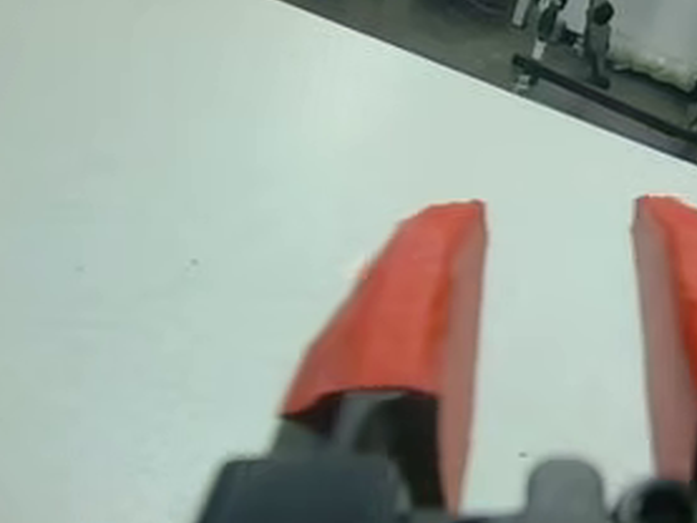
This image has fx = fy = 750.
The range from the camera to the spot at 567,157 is 51.9 cm.
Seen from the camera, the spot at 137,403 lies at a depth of 27.3 cm.
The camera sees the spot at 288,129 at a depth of 46.4 cm.
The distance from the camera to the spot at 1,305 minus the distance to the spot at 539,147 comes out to -21.8 cm.
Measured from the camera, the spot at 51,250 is 33.4 cm away.
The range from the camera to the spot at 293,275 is 34.7 cm.
